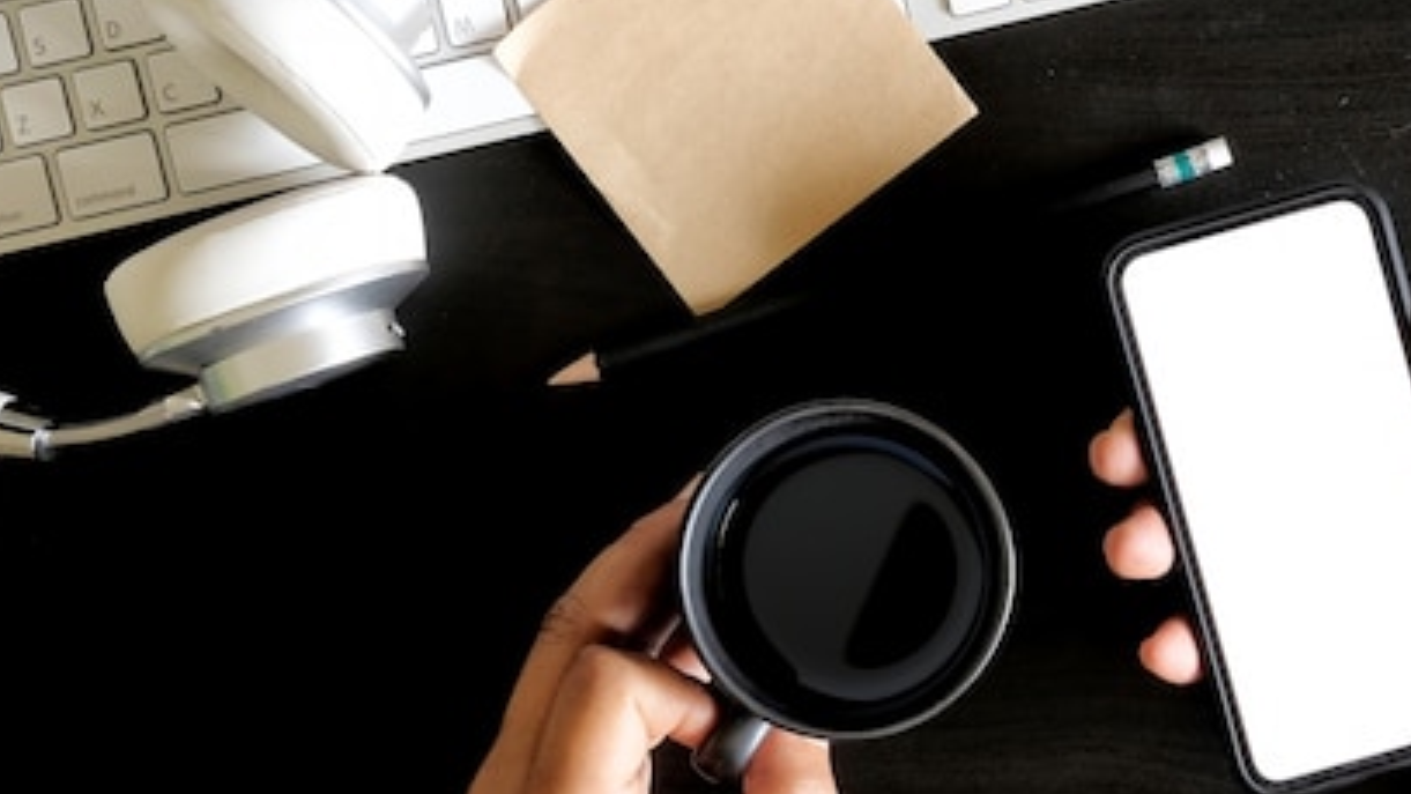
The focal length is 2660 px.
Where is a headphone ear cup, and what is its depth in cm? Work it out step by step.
Location: (275, 289)
Edges: (123, 338), (421, 240)
Span in the image = √((421 - 123)² + (338 - 240)²) = 314 px
True span ≈ 7.5 cm
Distance from the camera = focal length × true span / span in the image = 2660 × 7.5 / 314 = 63.5 cm
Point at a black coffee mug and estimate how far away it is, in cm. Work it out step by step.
Location: (840, 577)
Edges: (708, 778), (937, 428)
Span in the image = √((937 - 708)² + (778 - 428)²) = 418 px
True span ≈ 10.0 cm
Distance from the camera = focal length × true span / span in the image = 2660 × 10.0 / 418 = 63.6 cm
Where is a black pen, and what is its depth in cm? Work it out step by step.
Location: (781, 303)
Edges: (552, 379), (1225, 150)
Span in the image = √((1225 - 552)² + (379 - 150)²) = 711 px
True span ≈ 18.1 cm
Distance from the camera = focal length × true span / span in the image = 2660 × 18.1 / 711 = 67.7 cm
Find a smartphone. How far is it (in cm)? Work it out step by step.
Location: (1308, 487)
Edges: (1232, 216), (1384, 764)
Span in the image = √((1384 - 1232)² + (764 - 216)²) = 569 px
True span ≈ 13.8 cm
Distance from the camera = focal length × true span / span in the image = 2660 × 13.8 / 569 = 64.5 cm
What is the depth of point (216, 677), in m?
0.70
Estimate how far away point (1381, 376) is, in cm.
64.3
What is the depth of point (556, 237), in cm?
68.6
